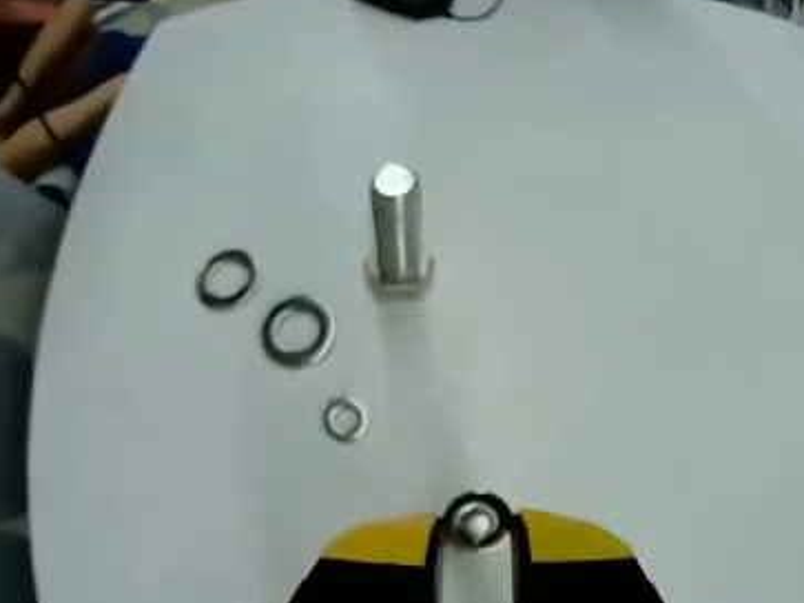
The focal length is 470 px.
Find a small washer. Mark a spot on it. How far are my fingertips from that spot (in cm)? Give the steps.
Where the fingertips would meet: at (474, 524), depth ≈ 12.5 cm
Small washer: at (293, 309), depth ≈ 21.8 cm
Ahead = object depth − fingertip depth = 21.8 − 12.5 = 9.3 cm
Right of the fingertips ≈ -8.5 cm
Down from the fingertips ≈ -6.2 cm
Distance = √(ahead² + right² + down²) = √(9.3² + (-8.5)² + (-6.2)²) = 14.0 cm
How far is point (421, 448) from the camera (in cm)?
19.2
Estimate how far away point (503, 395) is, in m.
0.206
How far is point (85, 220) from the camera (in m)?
0.239
